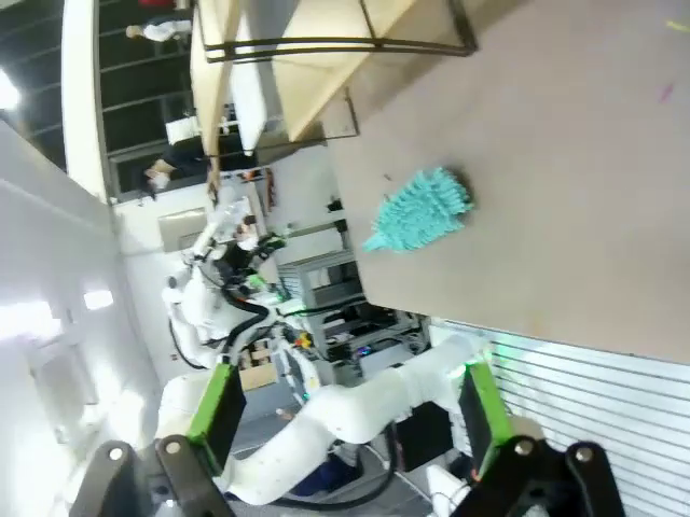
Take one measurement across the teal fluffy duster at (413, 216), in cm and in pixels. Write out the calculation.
Actual size ≈ 10.6 cm
Edge pixels: (401, 190), (427, 243)
Size in pixels = √((427 - 401)² + (243 - 190)²) = 59 px
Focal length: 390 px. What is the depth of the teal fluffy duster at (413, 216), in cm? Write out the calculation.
Depth = focal length · actual size / size in pixels = 390 · 10.6 / 59 = 70.1 cm
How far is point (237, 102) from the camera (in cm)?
208.3
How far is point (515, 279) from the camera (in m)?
0.532
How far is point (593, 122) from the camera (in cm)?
34.5
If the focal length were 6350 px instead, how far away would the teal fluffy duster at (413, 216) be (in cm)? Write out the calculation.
Depth = focal length · actual size / size in pixels = 6350 · 10.6 / 59 = 1140.8 cm
